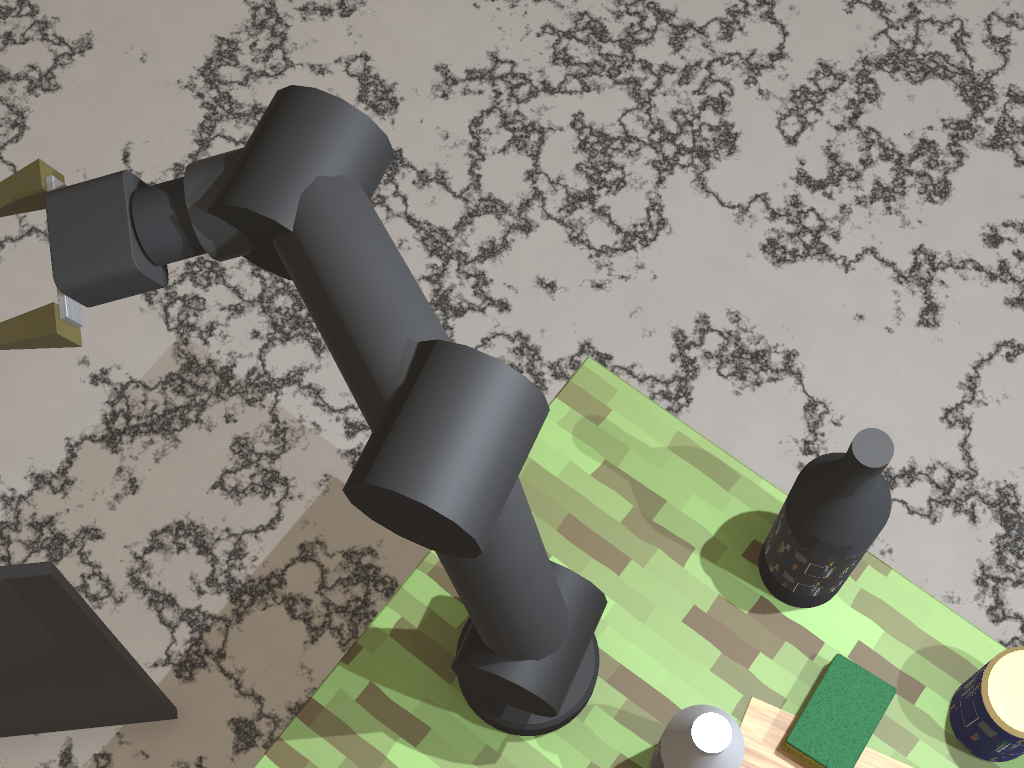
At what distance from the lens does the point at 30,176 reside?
119.5 centimetres

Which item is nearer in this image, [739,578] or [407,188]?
[739,578]

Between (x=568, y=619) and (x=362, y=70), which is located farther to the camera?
(x=362, y=70)

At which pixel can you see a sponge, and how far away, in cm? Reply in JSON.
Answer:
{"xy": [839, 716], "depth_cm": 140.9}

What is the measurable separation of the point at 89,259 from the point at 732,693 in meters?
0.655

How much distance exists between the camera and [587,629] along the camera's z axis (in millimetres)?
1332

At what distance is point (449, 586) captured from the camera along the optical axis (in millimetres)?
1481

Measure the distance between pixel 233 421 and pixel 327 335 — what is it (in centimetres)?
150.0

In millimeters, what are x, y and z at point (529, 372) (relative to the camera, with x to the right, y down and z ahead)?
(26, -17, 2574)

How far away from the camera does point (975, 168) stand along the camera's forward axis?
8.905 ft

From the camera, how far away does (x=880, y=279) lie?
2639 millimetres

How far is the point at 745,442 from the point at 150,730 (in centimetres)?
94.8

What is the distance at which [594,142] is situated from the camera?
8.939ft

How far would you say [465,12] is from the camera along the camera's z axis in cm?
281.4

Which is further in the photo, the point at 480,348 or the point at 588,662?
the point at 480,348

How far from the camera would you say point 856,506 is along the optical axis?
127.3 cm

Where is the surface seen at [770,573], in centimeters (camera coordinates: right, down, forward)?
(21.9, 16.1, 145.2)

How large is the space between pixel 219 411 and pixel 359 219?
149.5 centimetres
